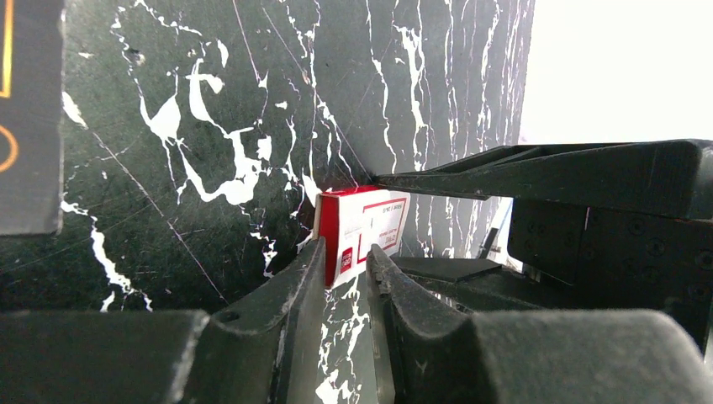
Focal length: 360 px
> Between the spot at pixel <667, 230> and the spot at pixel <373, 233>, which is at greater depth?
the spot at pixel <373, 233>
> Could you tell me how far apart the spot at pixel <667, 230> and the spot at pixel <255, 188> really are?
0.135 m
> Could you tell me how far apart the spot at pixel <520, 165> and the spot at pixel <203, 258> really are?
0.119 m
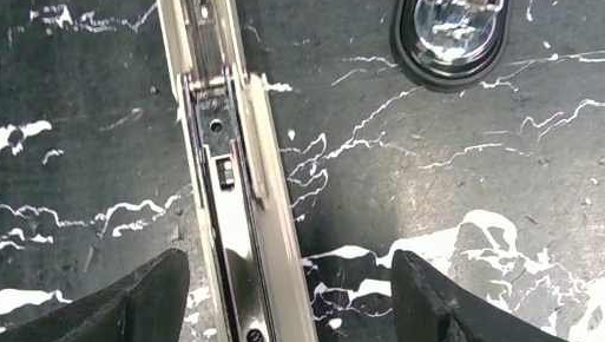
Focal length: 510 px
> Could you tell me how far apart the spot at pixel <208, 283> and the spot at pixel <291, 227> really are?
0.038 m
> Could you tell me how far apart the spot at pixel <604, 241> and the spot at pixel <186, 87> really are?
0.159 m
